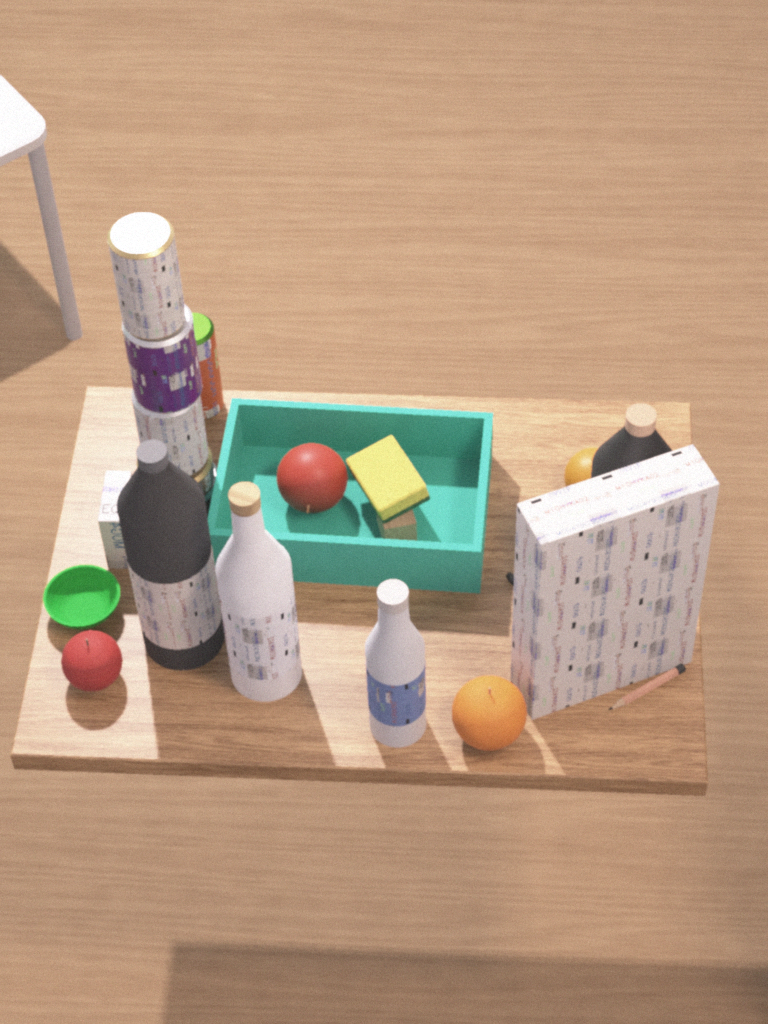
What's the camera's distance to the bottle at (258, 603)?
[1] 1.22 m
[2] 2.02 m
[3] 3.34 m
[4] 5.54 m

[2]

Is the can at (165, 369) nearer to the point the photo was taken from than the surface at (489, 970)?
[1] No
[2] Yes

[2]

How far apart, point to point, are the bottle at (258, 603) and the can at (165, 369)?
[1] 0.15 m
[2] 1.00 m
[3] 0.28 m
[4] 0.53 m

[3]

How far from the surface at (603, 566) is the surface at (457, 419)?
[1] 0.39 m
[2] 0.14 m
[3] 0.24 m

[1]

